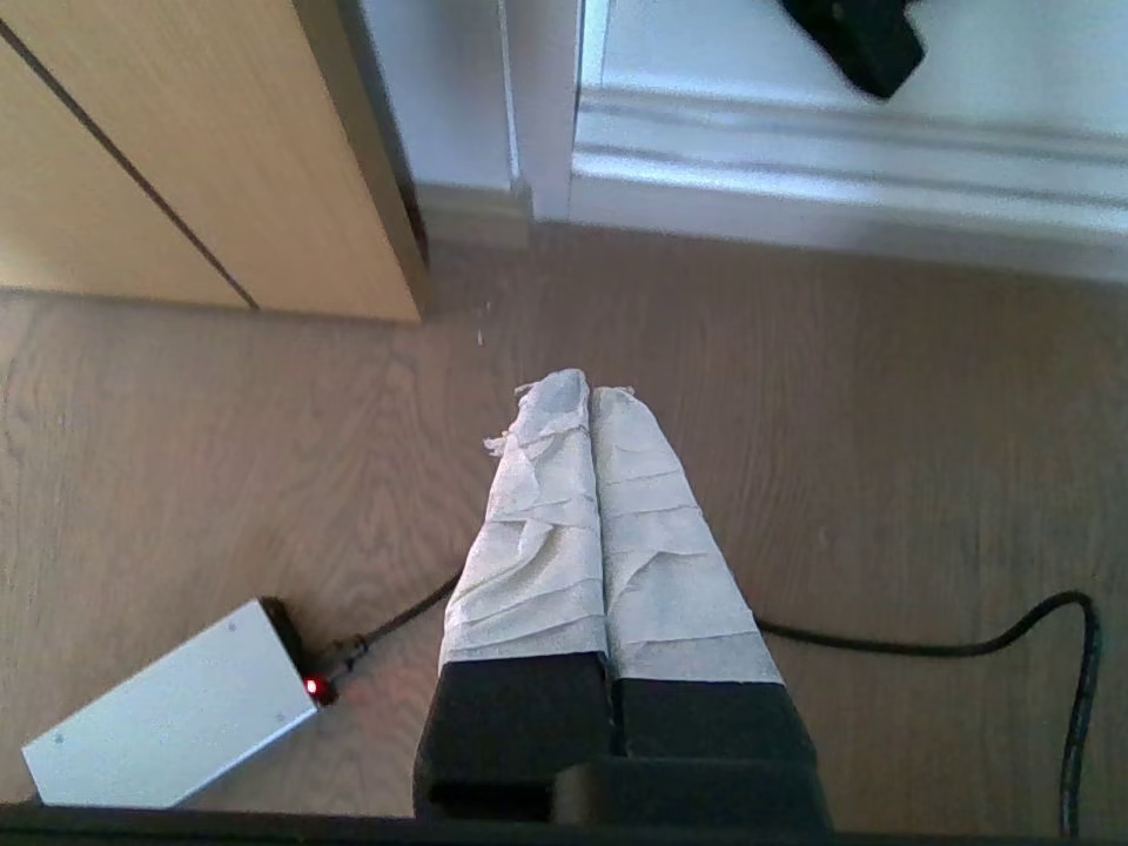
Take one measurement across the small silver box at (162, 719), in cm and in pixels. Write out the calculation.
Physical size: about 9.6 cm
Edge pixels: (134, 676), (204, 785)
Size in the image = sqrt((204 - 134)^2 + (785 - 676)^2) = 130 px
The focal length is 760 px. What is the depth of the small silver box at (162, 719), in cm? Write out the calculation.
Distance from the camera = focal length * physical size / size in the image = 760 * 9.6 / 130 = 56.1 cm
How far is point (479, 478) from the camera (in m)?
0.648
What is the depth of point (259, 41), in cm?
34.9
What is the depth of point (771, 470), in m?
0.647
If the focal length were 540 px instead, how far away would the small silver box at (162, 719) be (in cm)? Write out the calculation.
Distance from the camera = focal length * physical size / size in the image = 540 * 9.6 / 130 = 39.9 cm
